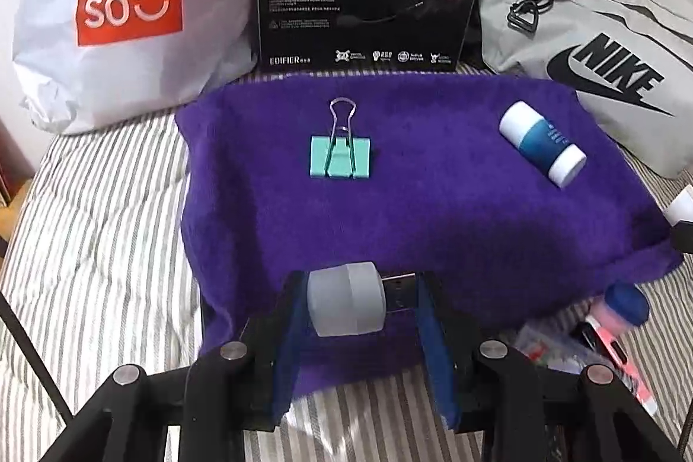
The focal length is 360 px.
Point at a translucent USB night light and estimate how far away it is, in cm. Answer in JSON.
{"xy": [347, 298], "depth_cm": 10.6}
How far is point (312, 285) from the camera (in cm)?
10.8
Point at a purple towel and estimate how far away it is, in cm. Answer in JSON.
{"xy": [425, 202], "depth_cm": 24.9}
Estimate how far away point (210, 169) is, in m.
0.212
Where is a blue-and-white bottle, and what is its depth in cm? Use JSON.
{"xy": [543, 142], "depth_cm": 26.5}
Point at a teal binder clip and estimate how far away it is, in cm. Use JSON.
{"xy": [338, 158], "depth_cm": 25.4}
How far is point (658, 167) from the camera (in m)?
0.306
